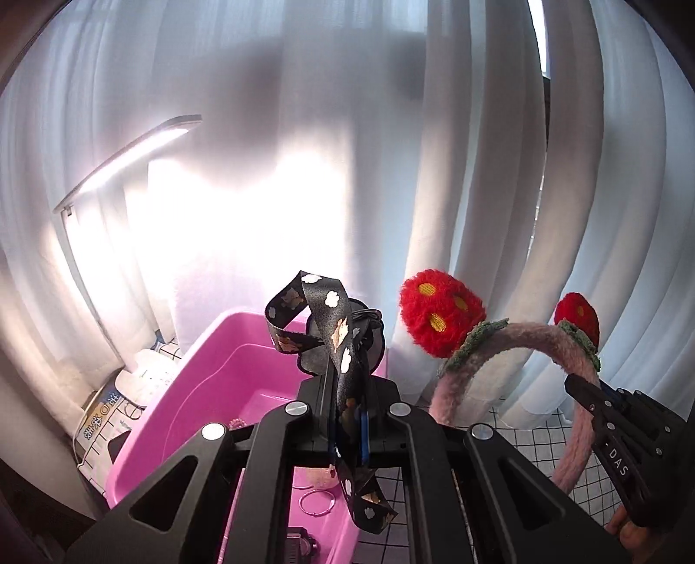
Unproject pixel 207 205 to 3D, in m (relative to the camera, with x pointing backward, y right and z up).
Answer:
(-0.318, -0.192, 0.116)

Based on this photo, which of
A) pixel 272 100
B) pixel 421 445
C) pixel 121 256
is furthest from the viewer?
pixel 121 256

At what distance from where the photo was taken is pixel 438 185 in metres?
0.235

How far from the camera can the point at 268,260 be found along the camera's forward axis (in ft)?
1.346

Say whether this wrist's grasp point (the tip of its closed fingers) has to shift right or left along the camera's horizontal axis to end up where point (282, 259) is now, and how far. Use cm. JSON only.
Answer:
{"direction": "left", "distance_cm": 9.0}

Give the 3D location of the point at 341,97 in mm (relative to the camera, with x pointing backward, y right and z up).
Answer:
(-210, -6, 186)

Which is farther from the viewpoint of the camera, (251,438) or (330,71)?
(330,71)

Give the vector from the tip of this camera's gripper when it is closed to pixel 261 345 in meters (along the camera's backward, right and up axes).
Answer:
(-0.274, -0.136, -0.054)

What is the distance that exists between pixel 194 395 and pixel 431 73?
1.521 ft

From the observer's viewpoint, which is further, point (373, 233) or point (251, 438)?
point (373, 233)

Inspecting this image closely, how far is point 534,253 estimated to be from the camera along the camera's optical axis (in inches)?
10.67

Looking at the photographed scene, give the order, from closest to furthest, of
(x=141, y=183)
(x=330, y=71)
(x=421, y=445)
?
(x=421, y=445) → (x=330, y=71) → (x=141, y=183)

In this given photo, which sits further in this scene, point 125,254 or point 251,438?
point 125,254

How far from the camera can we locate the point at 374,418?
0.255 feet

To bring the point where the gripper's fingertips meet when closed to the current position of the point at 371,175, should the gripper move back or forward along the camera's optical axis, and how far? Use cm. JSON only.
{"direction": "forward", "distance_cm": 12.4}

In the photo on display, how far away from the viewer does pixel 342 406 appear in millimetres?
84

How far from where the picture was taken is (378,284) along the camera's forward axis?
330 mm

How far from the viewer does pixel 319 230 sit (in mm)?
302

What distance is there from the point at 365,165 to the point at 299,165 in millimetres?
75

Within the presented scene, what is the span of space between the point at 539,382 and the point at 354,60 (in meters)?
0.529

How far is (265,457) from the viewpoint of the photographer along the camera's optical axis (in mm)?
55

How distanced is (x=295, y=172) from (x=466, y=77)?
21.5 cm

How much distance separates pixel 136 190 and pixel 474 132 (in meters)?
0.509

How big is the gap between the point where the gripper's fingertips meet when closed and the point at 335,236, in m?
0.190

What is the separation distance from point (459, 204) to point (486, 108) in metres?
0.114

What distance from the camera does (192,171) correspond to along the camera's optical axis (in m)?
0.280

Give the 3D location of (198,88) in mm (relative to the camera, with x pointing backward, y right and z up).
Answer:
(-227, -189, 257)
